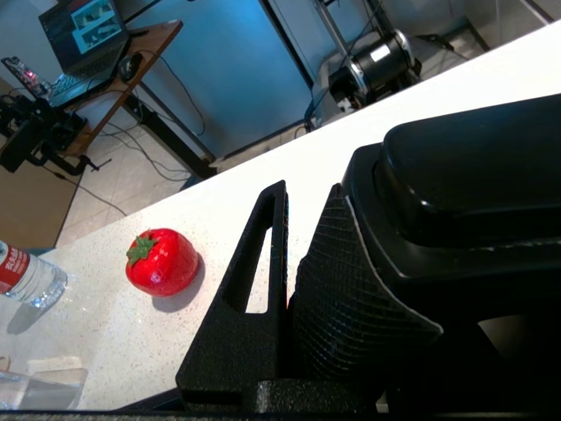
range to the toy strawberry at (162,261) (feet): 1.3
point (250,49) z-depth (feet): 5.2
depth reading for point (154,80) (feet): 5.4
measured depth of point (80,157) (feet): 3.7
point (137,279) or point (128,22) in front: point (137,279)
